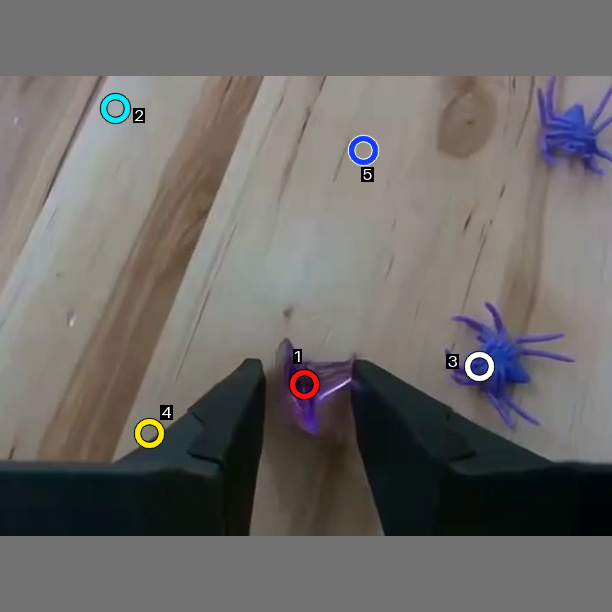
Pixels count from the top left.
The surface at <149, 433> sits 101mm from the camera.
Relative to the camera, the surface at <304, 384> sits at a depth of 108mm.
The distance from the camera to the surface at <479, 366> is 118mm.
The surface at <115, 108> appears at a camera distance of 117mm.
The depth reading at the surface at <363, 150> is 126mm.
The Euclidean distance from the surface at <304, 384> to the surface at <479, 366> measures 50mm.
